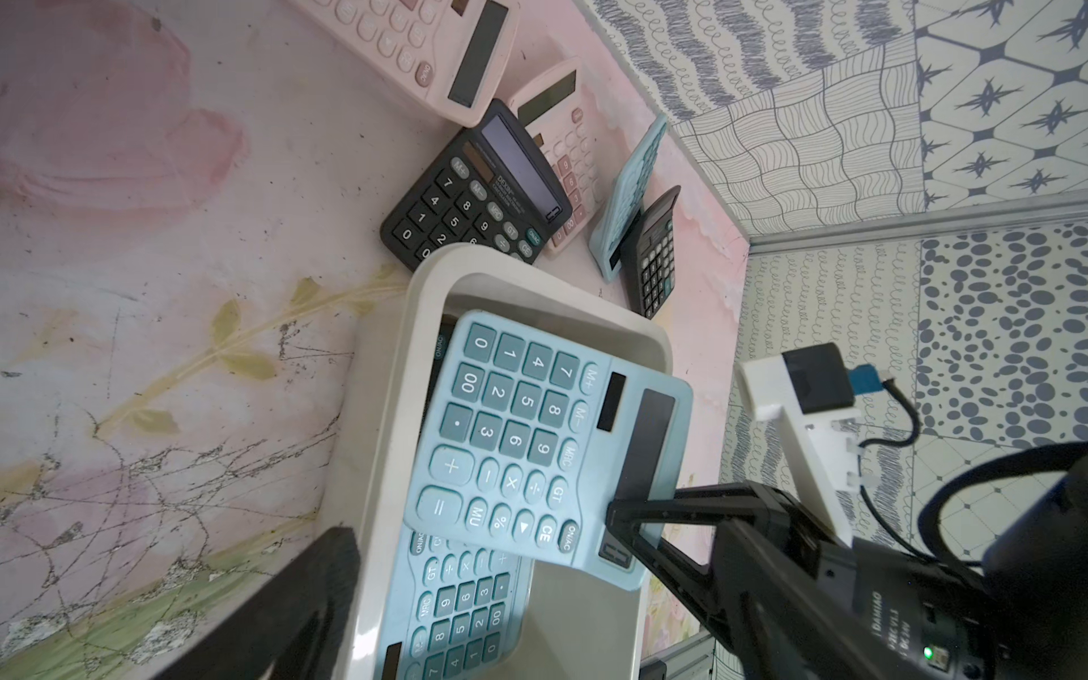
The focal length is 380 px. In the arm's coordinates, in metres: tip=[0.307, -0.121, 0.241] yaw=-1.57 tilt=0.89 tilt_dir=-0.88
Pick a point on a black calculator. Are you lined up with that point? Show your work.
Black calculator: at (489, 196)
Spot straight below the gripper: (404, 475)
Offset right in the picture ≈ 0.122 m
Offset up in the picture ≈ 0.168 m
Picture right, in the arm's axes = (cos(yaw), sin(yaw)) = (cos(-1.57), sin(-1.57)) = (0.001, -1.000)
Picture up, in the arm's axes = (-sin(yaw), cos(yaw)) = (1.000, 0.001)
Move = offset right × picture right + offset up × picture up = 0.122 × (0.001, -1.000) + 0.168 × (1.000, 0.001) = (0.168, -0.122) m
New position = tip + move = (0.307, -0.121) + (0.168, -0.122) = (0.475, -0.243) m
Distance to move = √(0.168² + (-0.122)²) = 0.208 m
Lined up (within 0.02 m)? 0.208 ≥ 0.02, so no
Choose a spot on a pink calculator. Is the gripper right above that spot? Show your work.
Pink calculator: at (545, 105)
Spot straight below the gripper: (404, 475)
Offset right in the picture ≈ 0.175 m
Offset up in the picture ≈ 0.259 m
Picture right, in the arm's axes = (cos(yaw), sin(yaw)) = (cos(-1.57), sin(-1.57)) = (0.001, -1.000)
Picture up, in the arm's axes = (-sin(yaw), cos(yaw)) = (1.000, 0.001)
Move = offset right × picture right + offset up × picture up = 0.175 × (0.001, -1.000) + 0.259 × (1.000, 0.001) = (0.259, -0.175) m
New position = tip + move = (0.307, -0.121) + (0.259, -0.175) = (0.566, -0.296) m
Distance to move = √(0.259² + (-0.175)²) = 0.313 m
Lined up (within 0.02 m)? 0.313 ≥ 0.02, so no
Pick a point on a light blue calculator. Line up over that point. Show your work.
Light blue calculator: at (557, 426)
Spot straight below the gripper: (404, 475)
Offset right in the picture ≈ 0.095 m
Offset up in the picture ≈ 0.005 m
Picture right, in the arm's axes = (cos(yaw), sin(yaw)) = (cos(-1.57), sin(-1.57)) = (0.001, -1.000)
Picture up, in the arm's axes = (-sin(yaw), cos(yaw)) = (1.000, 0.001)
Move = offset right × picture right + offset up × picture up = 0.095 × (0.001, -1.000) + 0.005 × (1.000, 0.001) = (0.005, -0.095) m
New position = tip + move = (0.307, -0.121) + (0.005, -0.095) = (0.312, -0.216) m
Distance to move = √(0.005² + (-0.095)²) = 0.095 m
Lined up to begin with (within 0.02 m)? 0.095 ≥ 0.02, so no
